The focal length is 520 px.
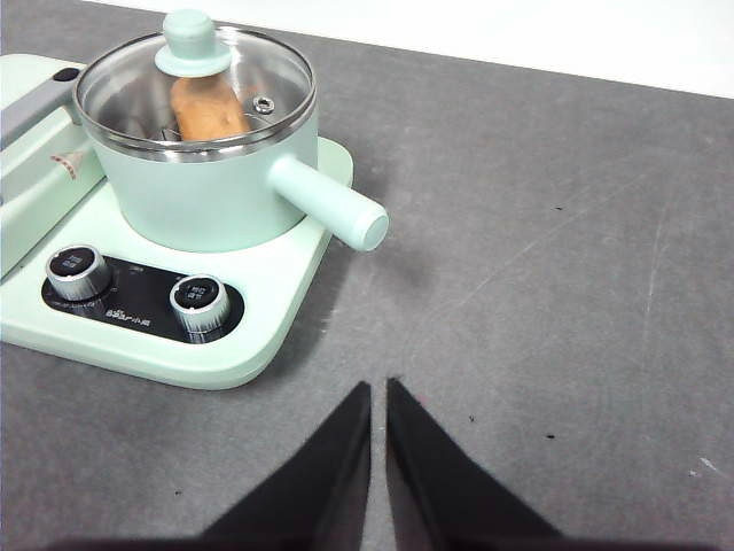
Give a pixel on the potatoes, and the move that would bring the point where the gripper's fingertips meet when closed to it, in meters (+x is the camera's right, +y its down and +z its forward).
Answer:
(208, 111), offset (-0.114, -0.139, 0.226)

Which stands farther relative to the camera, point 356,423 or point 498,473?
point 498,473

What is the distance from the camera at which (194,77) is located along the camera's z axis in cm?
34.0

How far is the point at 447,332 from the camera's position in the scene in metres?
0.404

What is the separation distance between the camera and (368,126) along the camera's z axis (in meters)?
0.591

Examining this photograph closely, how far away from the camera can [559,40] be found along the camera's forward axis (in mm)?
678

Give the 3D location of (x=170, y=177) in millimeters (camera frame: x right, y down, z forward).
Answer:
(-128, -60, 323)

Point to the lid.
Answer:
(196, 71)

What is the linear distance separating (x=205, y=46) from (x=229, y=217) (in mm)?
109

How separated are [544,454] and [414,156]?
33.4cm

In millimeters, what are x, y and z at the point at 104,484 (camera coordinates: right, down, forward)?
(-164, 128, 314)

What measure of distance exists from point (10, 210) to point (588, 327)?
42.5 cm

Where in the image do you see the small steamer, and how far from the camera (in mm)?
(208, 172), 321 mm

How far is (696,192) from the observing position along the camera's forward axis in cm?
53.8

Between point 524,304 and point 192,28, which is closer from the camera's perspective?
point 192,28

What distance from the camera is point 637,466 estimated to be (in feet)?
1.113

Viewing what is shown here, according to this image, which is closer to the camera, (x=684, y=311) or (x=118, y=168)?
(x=118, y=168)

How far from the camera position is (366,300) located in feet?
1.384

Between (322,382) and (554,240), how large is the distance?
255 millimetres

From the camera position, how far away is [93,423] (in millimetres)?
340
